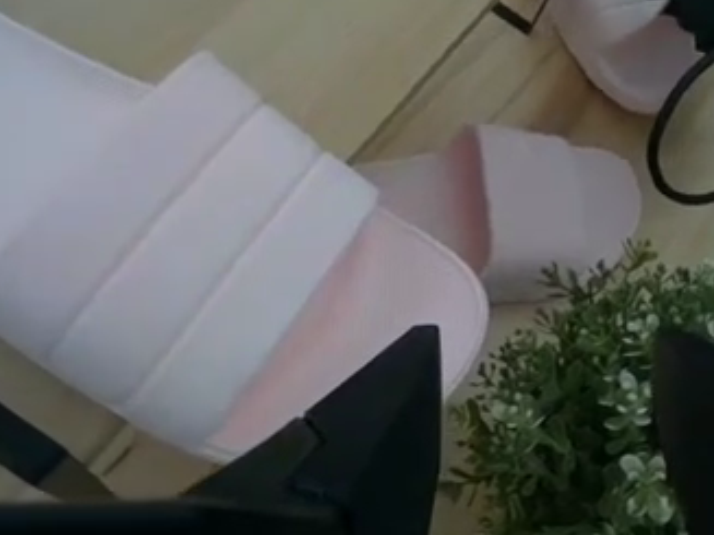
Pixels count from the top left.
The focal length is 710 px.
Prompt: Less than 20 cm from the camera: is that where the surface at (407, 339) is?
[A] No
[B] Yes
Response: B

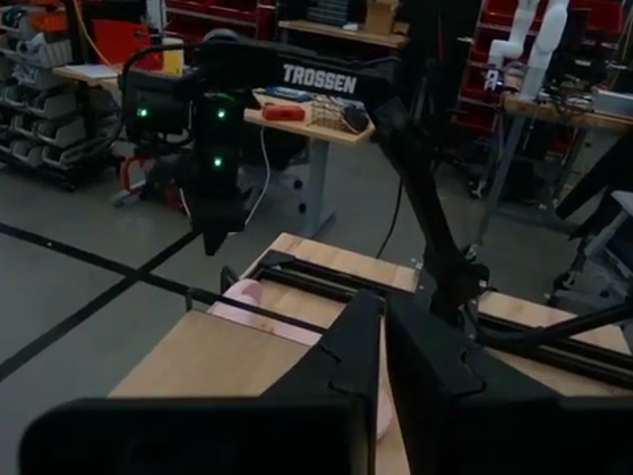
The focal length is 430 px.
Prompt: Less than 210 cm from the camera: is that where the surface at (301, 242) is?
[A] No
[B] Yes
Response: B

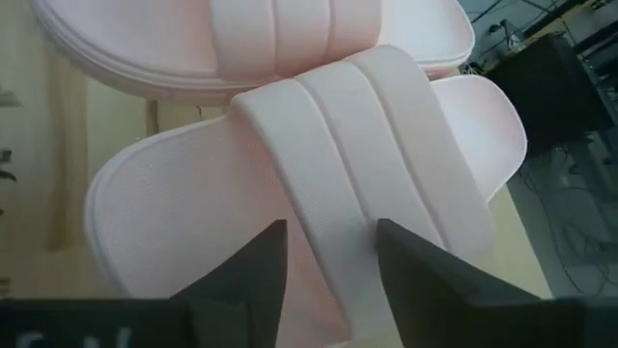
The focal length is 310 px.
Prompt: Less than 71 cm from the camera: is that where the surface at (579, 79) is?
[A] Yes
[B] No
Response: B

